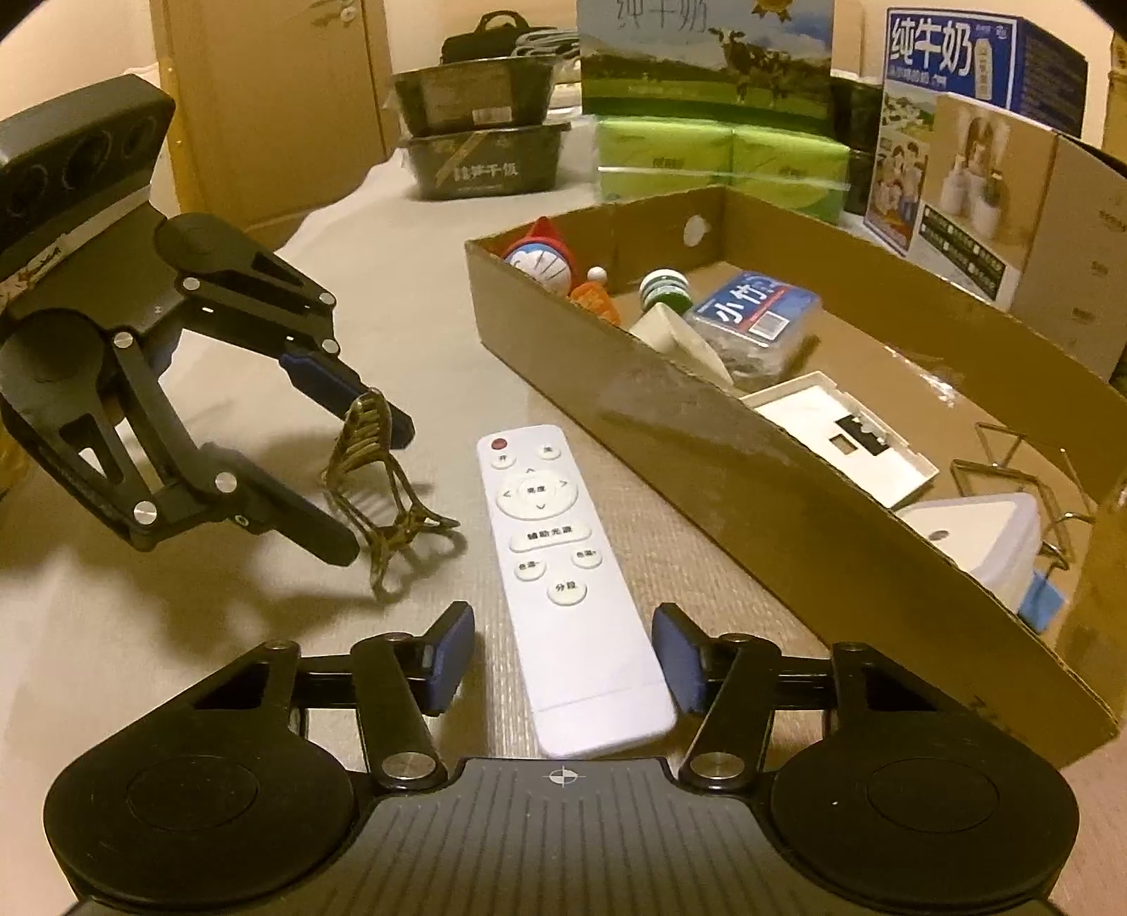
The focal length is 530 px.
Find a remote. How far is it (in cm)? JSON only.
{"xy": [596, 688], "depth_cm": 13.6}
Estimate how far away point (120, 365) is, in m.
0.118
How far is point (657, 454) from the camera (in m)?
0.195
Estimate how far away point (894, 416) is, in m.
0.240
